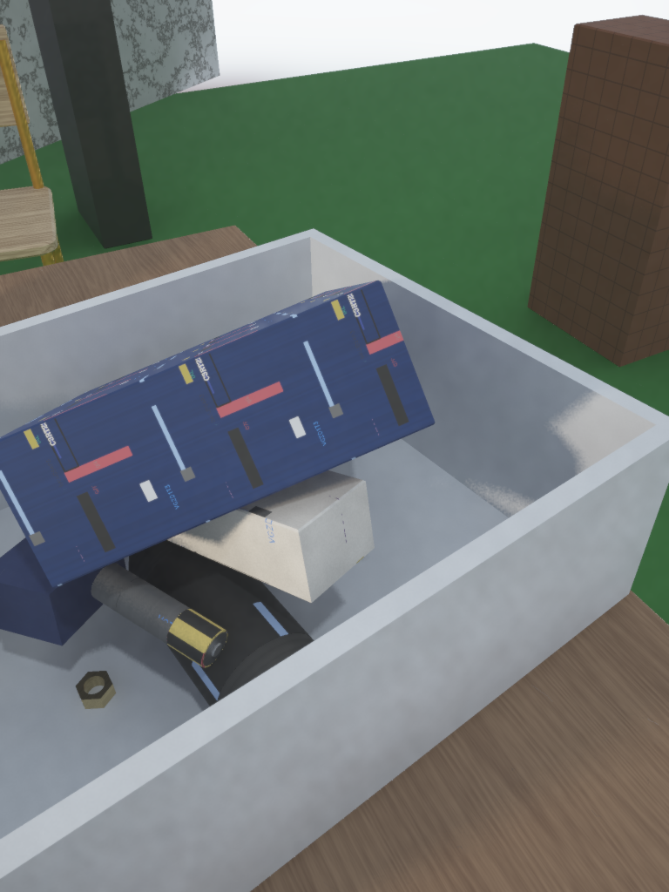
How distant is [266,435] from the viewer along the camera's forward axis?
29.8 cm

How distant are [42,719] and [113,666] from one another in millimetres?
41

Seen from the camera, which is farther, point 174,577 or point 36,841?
point 174,577

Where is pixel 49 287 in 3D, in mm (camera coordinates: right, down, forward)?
(-284, -158, 738)

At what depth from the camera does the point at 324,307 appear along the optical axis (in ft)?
0.958

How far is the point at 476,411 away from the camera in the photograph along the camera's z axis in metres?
0.453

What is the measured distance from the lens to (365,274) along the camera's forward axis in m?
0.489

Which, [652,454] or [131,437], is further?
[652,454]

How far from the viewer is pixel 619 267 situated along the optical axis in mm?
2009

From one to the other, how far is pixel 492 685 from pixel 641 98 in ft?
6.031

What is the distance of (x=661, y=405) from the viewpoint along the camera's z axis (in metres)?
1.981

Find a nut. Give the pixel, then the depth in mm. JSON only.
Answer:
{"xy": [93, 682], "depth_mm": 376}

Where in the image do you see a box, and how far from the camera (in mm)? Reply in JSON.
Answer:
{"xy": [211, 430], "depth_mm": 295}

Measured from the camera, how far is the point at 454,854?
318 mm

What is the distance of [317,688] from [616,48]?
1998 millimetres

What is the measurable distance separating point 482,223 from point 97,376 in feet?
8.898

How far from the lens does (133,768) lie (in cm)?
22.3

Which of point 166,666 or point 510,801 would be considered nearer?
point 510,801

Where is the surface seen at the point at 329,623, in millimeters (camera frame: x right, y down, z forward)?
(-3, 97, 407)
